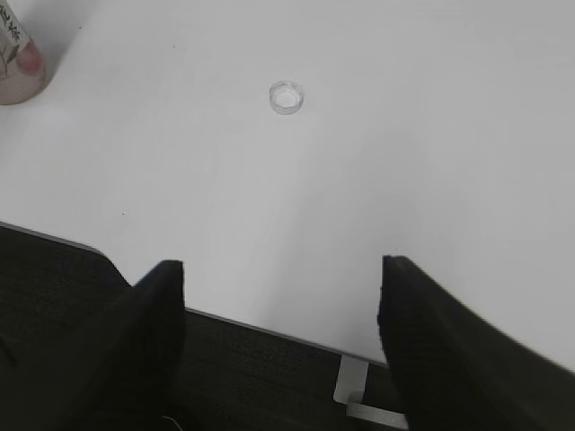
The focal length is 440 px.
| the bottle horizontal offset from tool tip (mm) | 216 left |
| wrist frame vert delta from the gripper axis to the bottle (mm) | 20 up |
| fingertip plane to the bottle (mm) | 295 |
